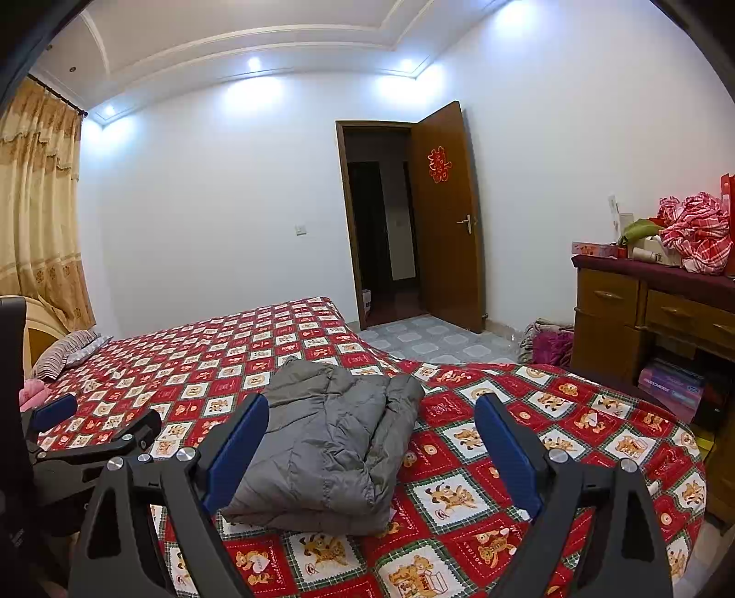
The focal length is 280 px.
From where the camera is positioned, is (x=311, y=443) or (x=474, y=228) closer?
(x=311, y=443)

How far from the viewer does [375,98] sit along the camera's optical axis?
82.47 inches

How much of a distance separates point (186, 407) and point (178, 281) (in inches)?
72.25

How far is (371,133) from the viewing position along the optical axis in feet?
7.926

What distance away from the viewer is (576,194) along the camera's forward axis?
1147 mm

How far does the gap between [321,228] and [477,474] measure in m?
2.283

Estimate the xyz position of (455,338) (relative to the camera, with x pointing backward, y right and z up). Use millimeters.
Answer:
(-2158, 667, -189)

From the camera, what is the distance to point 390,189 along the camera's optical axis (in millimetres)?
2654

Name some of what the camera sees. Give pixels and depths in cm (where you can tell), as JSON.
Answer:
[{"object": "red checked cloth", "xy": [695, 232]}, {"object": "jacket", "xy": [331, 441], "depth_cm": 29.8}, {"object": "wooden dresser", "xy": [652, 313]}, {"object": "open brown door", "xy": [448, 215], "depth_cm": 214.5}]

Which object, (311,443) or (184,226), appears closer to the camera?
(311,443)

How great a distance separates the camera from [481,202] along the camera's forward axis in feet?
5.985

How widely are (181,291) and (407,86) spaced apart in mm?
2817

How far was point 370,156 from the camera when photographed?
249.5 cm

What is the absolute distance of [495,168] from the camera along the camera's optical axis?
63.53 inches

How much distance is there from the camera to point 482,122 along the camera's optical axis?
61.51 inches

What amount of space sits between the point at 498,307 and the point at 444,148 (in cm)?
131.4

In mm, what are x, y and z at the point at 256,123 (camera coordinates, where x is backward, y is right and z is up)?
(-1787, -921, 1546)

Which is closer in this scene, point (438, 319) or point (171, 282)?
point (171, 282)
